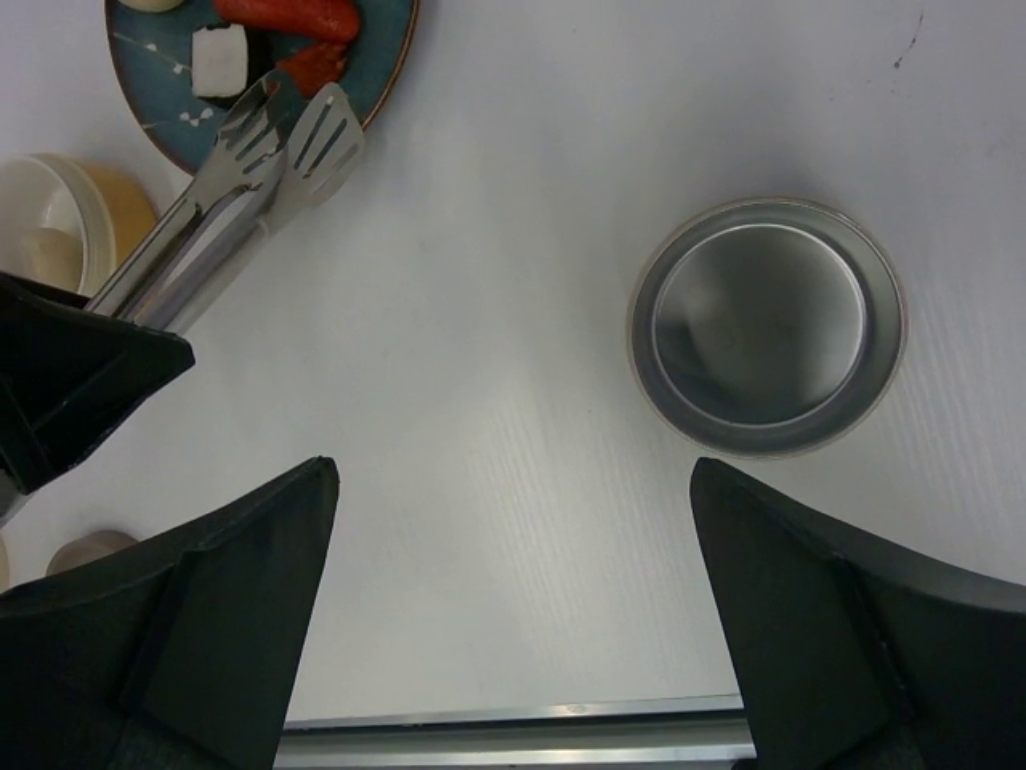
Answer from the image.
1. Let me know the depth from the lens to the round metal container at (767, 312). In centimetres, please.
30.6 cm
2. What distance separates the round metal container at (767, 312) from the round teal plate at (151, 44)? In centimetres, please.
39.8 cm
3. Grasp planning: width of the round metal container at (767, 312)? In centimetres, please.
12.3 cm
